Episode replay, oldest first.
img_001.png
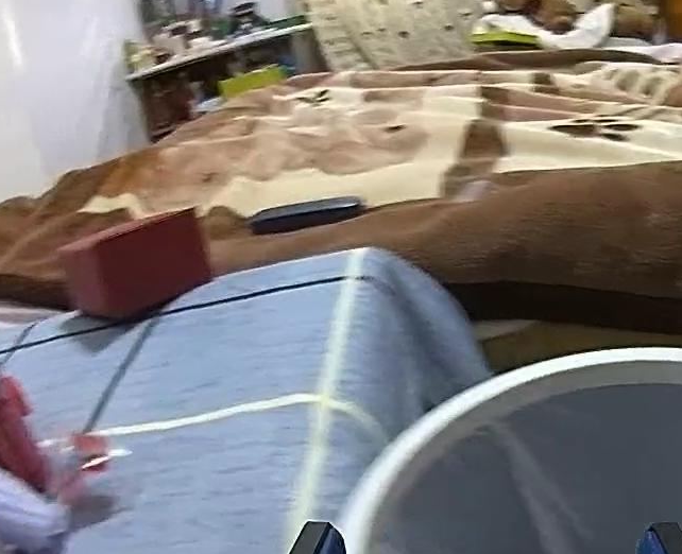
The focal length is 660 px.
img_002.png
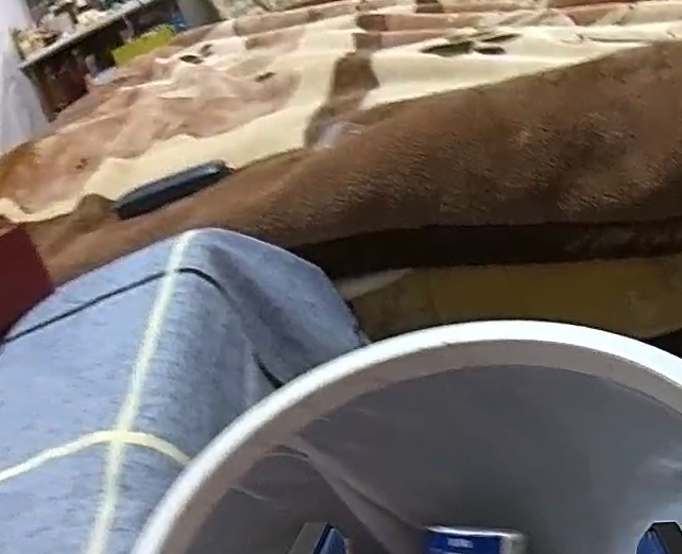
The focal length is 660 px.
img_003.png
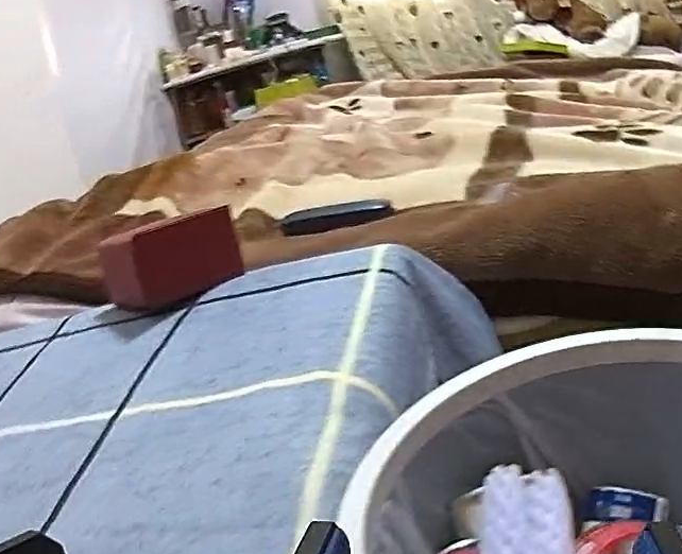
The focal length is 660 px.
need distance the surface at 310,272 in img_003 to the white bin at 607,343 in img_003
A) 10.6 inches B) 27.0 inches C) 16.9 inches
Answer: A
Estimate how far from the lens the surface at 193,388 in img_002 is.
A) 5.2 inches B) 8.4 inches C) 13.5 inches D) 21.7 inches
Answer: C
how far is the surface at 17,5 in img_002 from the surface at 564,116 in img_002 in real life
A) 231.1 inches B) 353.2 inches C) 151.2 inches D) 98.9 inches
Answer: D
